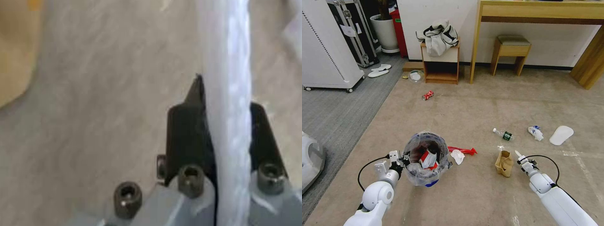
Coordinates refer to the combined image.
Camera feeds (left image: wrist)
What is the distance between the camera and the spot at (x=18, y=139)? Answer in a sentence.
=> The camera is 21.0 cm from the spot at (x=18, y=139).
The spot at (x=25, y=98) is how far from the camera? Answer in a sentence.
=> I'd estimate 21.3 cm.
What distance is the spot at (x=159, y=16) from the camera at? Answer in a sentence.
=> It's 28.7 cm away.
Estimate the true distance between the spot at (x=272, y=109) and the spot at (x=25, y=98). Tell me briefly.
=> Around 27.7 cm.
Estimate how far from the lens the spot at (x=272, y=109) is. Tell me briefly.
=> 37.0 cm.
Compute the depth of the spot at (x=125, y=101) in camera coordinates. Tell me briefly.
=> Somewhere near 25.5 cm.
